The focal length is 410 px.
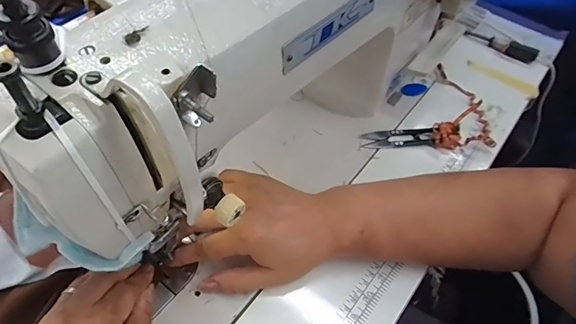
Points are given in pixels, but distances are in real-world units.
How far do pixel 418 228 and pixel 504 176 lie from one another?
0.09 metres

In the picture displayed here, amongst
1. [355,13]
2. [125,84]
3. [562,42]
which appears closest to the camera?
[125,84]

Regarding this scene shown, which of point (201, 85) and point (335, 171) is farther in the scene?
point (335, 171)

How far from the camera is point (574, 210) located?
33.1cm

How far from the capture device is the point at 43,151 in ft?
0.57

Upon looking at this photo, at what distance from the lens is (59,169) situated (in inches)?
7.01

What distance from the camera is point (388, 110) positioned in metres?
0.49

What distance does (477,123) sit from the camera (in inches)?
18.69

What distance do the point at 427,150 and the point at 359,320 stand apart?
0.20m

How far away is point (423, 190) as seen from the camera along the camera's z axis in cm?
37.4

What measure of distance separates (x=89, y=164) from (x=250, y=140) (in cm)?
26.8

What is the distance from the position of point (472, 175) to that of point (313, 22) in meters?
0.22

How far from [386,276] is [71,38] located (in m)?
0.30

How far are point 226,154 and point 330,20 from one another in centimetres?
20.6

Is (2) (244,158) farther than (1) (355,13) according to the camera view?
Yes

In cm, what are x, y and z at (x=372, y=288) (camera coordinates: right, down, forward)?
(7.4, 11.2, 36.1)

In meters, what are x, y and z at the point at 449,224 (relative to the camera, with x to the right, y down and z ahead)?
(0.139, 0.054, 0.354)

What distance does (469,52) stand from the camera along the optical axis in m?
0.56

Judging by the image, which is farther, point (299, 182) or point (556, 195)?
point (299, 182)

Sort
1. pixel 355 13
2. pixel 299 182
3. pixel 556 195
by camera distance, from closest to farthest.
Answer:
pixel 355 13 → pixel 556 195 → pixel 299 182

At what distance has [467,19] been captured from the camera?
569 mm

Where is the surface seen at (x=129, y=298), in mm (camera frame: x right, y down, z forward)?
(-119, 102, 308)

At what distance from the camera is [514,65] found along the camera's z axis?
545 millimetres
